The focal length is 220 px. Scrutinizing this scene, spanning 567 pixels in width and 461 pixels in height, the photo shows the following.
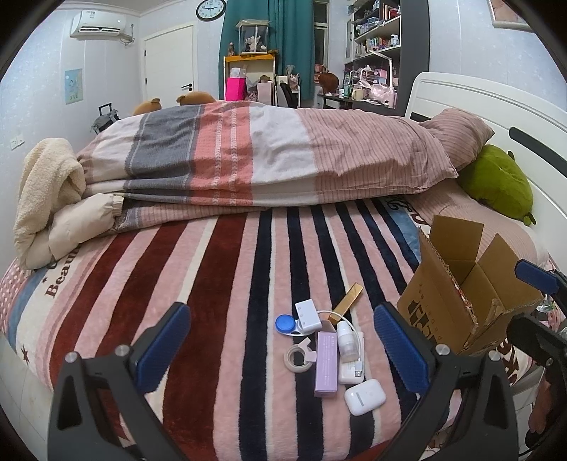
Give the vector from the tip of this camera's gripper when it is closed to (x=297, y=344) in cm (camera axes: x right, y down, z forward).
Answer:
(2.1, 11.1, 14.8)

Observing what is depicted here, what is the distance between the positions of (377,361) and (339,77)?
121.41 inches

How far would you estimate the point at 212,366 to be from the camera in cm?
25.3

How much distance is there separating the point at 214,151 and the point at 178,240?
0.241 meters

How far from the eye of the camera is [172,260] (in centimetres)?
40.9

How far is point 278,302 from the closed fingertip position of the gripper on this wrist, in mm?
230

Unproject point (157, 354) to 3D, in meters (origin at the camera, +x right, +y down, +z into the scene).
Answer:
(-0.051, 0.046, 0.069)

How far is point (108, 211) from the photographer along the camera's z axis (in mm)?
414

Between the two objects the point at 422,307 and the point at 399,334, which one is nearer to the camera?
the point at 399,334

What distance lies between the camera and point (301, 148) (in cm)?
52.6

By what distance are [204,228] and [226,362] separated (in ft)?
1.082

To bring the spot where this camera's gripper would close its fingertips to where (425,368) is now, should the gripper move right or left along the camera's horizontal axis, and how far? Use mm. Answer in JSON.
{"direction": "right", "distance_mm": 52}

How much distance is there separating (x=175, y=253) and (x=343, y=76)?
2.987 metres

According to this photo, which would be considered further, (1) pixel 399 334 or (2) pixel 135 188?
(2) pixel 135 188

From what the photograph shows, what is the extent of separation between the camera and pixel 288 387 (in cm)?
23.8

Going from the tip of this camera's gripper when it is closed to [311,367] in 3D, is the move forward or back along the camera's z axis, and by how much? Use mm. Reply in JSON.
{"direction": "forward", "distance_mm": 131}

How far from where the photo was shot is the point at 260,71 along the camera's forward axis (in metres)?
2.102

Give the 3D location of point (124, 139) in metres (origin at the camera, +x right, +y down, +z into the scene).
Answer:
(-0.463, -0.294, 0.460)

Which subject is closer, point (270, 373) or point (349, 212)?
point (270, 373)

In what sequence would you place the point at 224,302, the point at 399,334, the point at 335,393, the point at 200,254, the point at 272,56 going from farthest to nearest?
the point at 272,56 → the point at 200,254 → the point at 224,302 → the point at 335,393 → the point at 399,334

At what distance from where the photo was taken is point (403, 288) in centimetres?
37.0

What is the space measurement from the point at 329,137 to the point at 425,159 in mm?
288

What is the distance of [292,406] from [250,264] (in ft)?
0.886

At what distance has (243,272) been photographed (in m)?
0.398

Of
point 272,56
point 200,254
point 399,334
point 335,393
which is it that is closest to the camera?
point 399,334

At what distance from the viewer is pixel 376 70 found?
1476 mm

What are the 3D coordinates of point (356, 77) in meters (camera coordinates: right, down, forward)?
(0.749, -1.651, 1.659)
